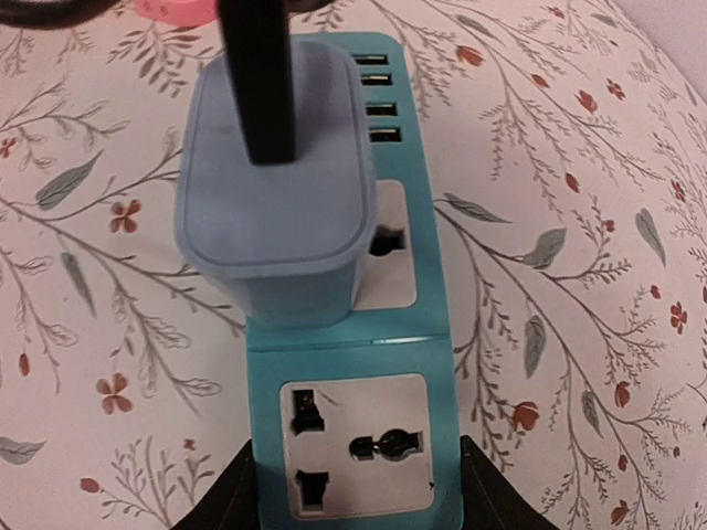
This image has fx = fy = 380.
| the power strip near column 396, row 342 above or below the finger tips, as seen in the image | above |
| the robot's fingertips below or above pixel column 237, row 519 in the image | above |
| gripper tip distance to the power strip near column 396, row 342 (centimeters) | 3.7 |
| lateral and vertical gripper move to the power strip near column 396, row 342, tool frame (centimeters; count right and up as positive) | [0.8, 3.6] |
